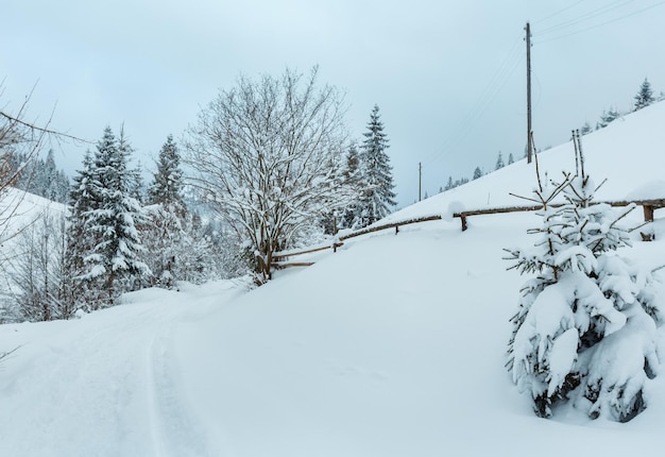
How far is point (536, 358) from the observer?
10.4 ft

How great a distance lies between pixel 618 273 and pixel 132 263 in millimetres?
22422

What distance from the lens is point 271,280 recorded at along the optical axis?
12.8 m

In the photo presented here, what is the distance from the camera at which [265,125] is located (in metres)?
13.0

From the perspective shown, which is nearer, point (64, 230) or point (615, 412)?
point (615, 412)

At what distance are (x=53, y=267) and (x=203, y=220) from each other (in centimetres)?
1558

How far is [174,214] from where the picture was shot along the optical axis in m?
27.5

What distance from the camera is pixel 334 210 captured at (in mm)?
14781

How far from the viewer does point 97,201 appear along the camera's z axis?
68.0 ft

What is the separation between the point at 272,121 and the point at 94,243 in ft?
45.0

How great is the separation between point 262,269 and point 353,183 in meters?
4.81

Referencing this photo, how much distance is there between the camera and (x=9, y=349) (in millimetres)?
7398

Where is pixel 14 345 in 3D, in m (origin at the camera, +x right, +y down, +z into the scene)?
(-6.66, 2.46, 7.66)

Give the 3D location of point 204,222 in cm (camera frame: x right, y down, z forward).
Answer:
(-1338, -61, 3828)

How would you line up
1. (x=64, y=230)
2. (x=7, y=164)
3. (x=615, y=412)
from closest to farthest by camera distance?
(x=615, y=412) → (x=7, y=164) → (x=64, y=230)

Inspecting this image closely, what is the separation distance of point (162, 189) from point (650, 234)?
29348 mm

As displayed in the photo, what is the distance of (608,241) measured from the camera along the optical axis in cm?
330

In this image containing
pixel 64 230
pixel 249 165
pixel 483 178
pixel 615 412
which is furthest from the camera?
pixel 483 178

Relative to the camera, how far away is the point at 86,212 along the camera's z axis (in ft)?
65.7

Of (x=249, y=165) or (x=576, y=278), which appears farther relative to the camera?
(x=249, y=165)

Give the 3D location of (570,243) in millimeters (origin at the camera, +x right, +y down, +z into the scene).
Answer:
(2203, 142, 3383)

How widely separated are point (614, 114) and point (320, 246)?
56829 mm
